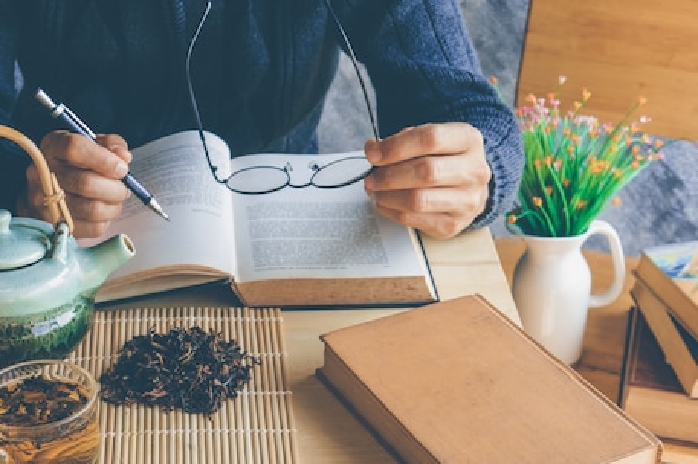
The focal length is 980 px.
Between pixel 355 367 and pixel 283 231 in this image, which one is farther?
pixel 283 231

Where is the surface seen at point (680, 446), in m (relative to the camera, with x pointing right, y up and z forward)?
(0.43, -0.28, 1.30)

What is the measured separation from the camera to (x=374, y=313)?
108 centimetres

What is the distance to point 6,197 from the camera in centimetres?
119

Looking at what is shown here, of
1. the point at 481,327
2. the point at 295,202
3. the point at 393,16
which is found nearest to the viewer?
the point at 481,327

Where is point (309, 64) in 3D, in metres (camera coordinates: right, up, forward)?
(-0.06, 0.27, 1.58)

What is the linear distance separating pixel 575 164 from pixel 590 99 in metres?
0.42

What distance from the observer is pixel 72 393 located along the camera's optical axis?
828 millimetres

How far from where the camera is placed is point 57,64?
59.7 inches

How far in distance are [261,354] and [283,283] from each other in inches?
4.1

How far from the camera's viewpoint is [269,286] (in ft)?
3.48

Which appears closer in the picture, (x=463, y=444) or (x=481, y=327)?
(x=463, y=444)

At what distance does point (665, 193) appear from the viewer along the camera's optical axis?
81.3 inches

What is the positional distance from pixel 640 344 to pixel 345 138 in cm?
87

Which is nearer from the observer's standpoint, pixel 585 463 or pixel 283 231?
pixel 585 463

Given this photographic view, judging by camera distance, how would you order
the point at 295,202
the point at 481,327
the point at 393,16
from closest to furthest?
the point at 481,327
the point at 295,202
the point at 393,16

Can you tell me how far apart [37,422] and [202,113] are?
0.86m

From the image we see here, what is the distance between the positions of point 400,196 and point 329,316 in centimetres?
17

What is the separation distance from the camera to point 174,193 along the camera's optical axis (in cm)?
114

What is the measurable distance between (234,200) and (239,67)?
419 mm

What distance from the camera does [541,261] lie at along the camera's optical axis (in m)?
1.35

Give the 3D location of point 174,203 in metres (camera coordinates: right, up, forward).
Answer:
(-0.20, 0.03, 1.12)

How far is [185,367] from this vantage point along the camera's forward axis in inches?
36.7
